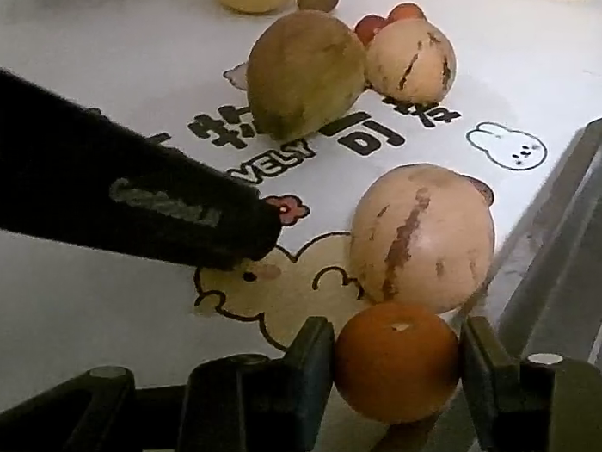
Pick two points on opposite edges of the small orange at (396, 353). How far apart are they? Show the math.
Real size ≈ 2.8 cm
Edge pixels: (396, 302), (396, 424)
Size in the image = 424 − 302 = 122 px
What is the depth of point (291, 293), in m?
0.21
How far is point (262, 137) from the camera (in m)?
0.29
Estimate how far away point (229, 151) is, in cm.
27.5
